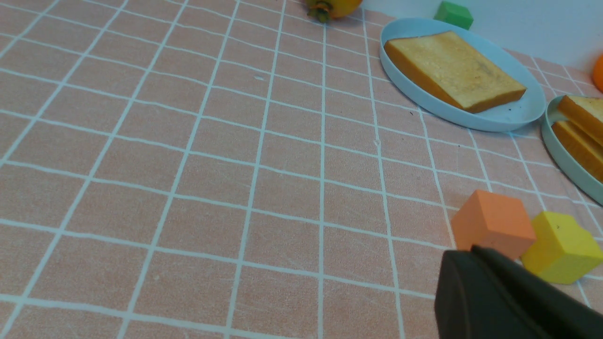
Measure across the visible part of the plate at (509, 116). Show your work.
Actual size ≈ 18.7 cm
Opposite edges: (380, 38), (540, 115)
Size in the image = √((540 - 380)² + (115 - 38)²) = 178 px
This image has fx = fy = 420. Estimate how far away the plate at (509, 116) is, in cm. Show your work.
Distance from the camera = focal length × actual size / size in the image = 420 × 18.7 / 178 = 44.1 cm
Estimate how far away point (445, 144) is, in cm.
39.2
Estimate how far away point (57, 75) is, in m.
0.291
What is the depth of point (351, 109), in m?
0.381
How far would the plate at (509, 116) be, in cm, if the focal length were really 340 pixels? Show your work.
Distance from the camera = focal length × actual size / size in the image = 340 × 18.7 / 178 = 35.7 cm
